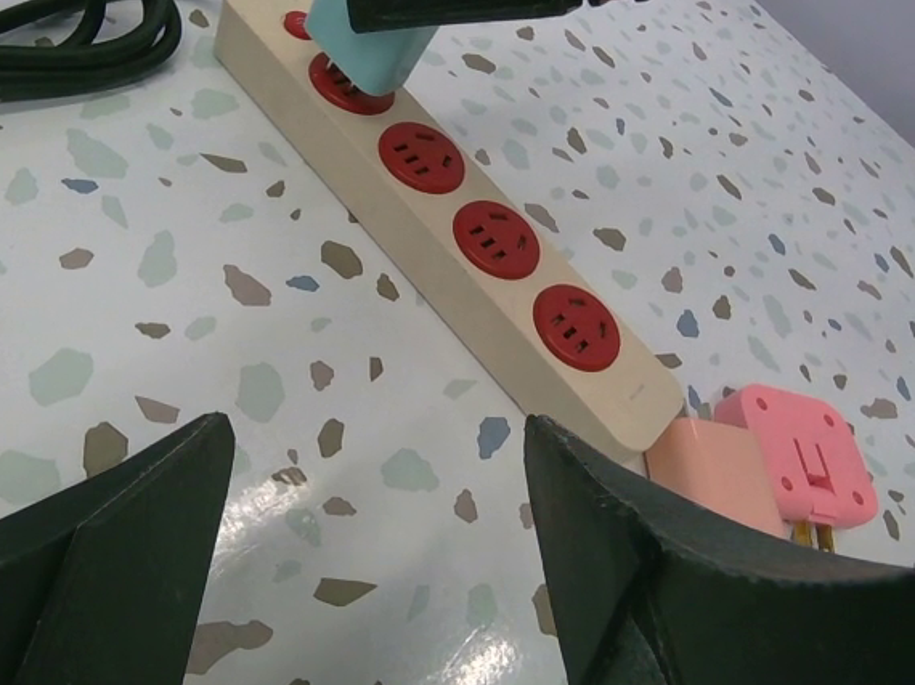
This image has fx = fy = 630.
<question>Straight-line check: does the beige power strip lie more than 10 inches from the fingertips?
A: Yes
B: No</question>
<answer>B</answer>
<question>Judging by the image, which way, down or up, should the beige power strip go to reach the small teal plastic plug block at (378, 63)?
A: up
B: down</question>
<answer>A</answer>
